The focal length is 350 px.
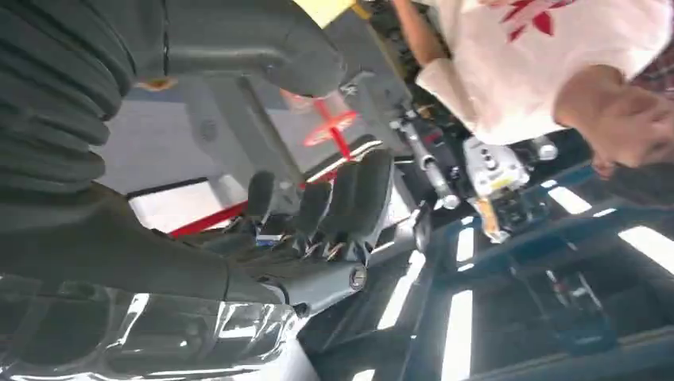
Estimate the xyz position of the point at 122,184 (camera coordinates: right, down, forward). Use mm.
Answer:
(-1640, -66, 2596)

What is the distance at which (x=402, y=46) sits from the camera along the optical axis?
2.314 metres

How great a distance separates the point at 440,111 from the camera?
2.127 meters

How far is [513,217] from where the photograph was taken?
200.9cm

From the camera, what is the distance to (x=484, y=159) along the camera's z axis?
6.433ft

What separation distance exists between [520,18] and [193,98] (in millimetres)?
1190

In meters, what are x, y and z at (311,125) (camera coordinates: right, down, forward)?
(-0.038, -0.098, 0.500)

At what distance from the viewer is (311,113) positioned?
1.640ft

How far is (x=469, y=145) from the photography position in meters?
1.990

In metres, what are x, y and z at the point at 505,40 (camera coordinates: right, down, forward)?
(0.377, -0.346, 0.768)

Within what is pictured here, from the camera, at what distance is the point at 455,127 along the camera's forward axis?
6.952ft

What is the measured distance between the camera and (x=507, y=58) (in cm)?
77.0

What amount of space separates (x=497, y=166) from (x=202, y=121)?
1.566 m

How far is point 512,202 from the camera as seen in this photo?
2.018 metres
